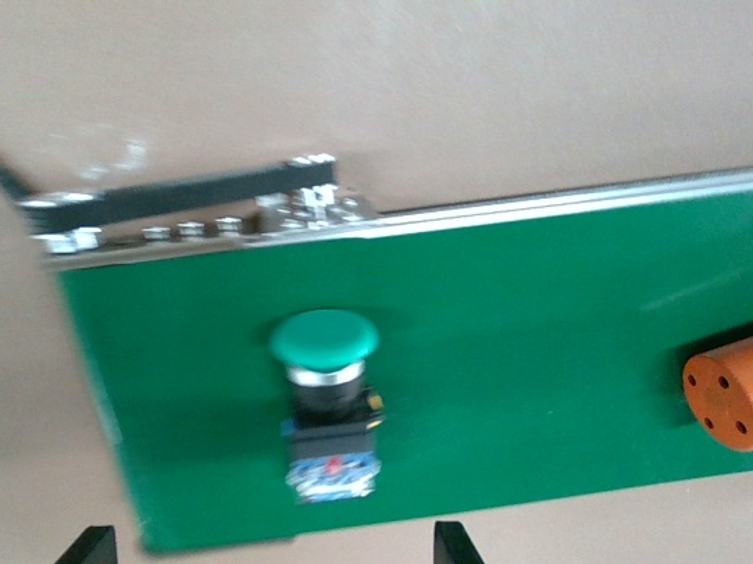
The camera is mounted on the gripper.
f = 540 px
Input: Which way would a fan aimed from the green button at [323, 341] at the orange cylinder at [717, 375] push the air, right or left as seen by the camera?
Output: right
Input: Suppose the photo fades out column by column, beginning on the left. Is the orange cylinder at [717, 375] gone before the middle of the picture?
Output: no
